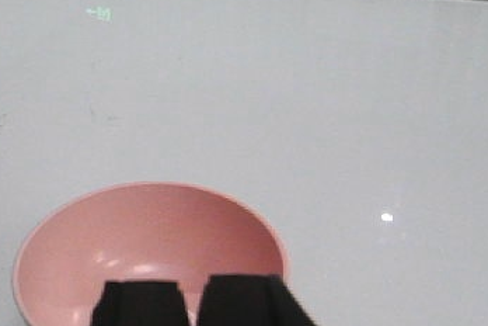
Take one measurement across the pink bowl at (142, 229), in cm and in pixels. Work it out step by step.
True span ≈ 14.1 cm
Opposite edges: (16, 295), (263, 220)
Apparent span = √((263 - 16)² + (295 - 220)²) = 258 px
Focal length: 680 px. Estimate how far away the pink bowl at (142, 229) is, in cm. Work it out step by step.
Distance = focal length × true span / apparent span = 680 × 14.1 / 258 = 37.2 cm
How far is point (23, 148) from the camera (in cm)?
54.5
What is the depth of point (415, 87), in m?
0.627
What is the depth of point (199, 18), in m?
0.775
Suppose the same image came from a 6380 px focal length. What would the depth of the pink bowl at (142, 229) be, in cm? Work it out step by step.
Distance = focal length × true span / apparent span = 6380 × 14.1 / 258 = 348.7 cm
